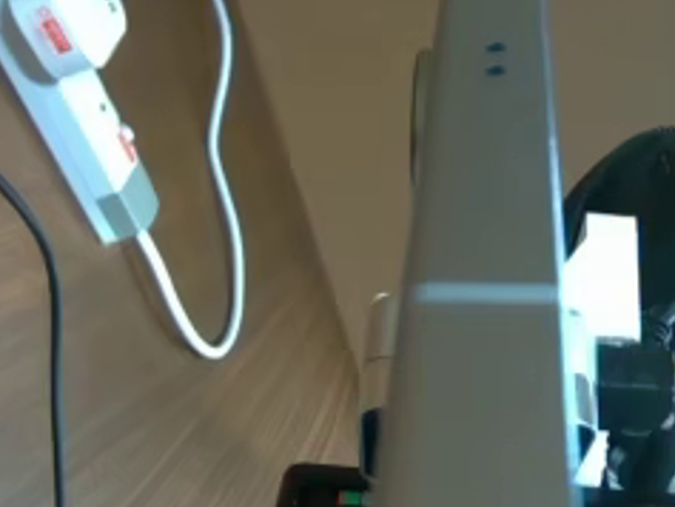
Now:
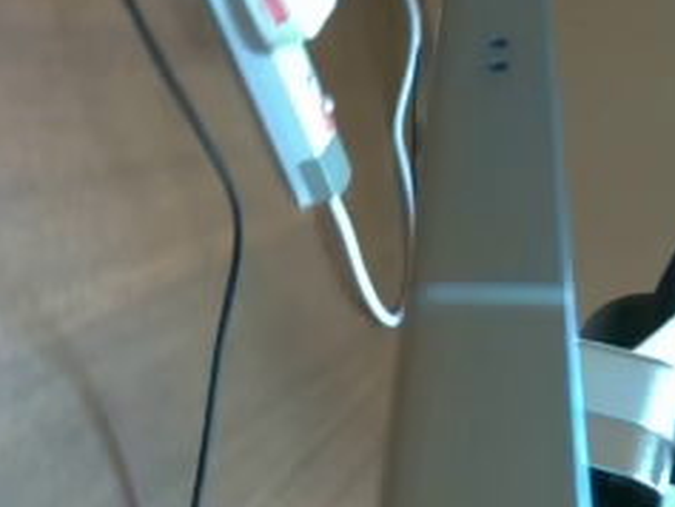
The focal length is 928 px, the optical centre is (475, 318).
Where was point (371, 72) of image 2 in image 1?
[182, 96]
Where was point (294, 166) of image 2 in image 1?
[93, 202]
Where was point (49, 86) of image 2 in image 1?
out of view
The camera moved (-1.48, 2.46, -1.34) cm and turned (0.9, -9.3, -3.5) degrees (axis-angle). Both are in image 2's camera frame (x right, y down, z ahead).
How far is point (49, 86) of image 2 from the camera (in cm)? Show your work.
Match in image 1: out of view, so can't triangulate
Estimated depth ~ 37.1 cm
